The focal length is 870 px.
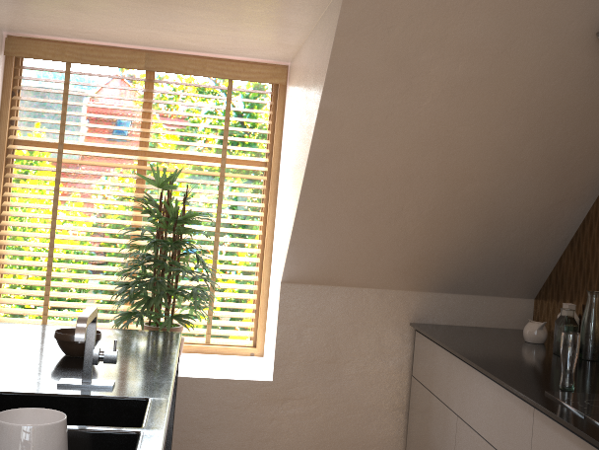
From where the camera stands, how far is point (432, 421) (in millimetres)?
3760

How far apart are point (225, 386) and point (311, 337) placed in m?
0.46

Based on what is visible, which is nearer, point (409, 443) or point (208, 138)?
point (409, 443)

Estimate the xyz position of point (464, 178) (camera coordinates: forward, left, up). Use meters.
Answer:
(3.55, -0.68, 0.19)

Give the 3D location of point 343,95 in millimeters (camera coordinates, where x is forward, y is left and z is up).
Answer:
(3174, -160, 475)

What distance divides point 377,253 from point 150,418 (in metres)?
1.96

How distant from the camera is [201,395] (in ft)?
13.5

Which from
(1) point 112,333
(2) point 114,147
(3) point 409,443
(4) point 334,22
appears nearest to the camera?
(4) point 334,22

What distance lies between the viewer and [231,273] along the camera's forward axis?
478 cm

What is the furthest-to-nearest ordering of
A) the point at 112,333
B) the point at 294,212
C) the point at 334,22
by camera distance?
1. the point at 294,212
2. the point at 112,333
3. the point at 334,22

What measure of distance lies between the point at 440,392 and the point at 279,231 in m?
1.22

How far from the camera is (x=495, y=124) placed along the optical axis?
3.30 m

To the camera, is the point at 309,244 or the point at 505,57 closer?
the point at 505,57

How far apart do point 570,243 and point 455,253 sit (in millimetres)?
520

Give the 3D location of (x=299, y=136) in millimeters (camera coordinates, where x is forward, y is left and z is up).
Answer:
(3843, 2, 389)

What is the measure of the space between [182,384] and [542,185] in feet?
6.11

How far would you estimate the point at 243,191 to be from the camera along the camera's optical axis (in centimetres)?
477

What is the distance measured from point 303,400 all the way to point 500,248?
1.17m

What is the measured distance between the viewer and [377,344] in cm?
419

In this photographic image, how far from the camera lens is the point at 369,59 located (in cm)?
304

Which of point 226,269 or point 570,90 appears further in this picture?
point 226,269

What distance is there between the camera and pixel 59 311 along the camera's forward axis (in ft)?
15.1

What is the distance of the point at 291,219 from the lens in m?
3.89
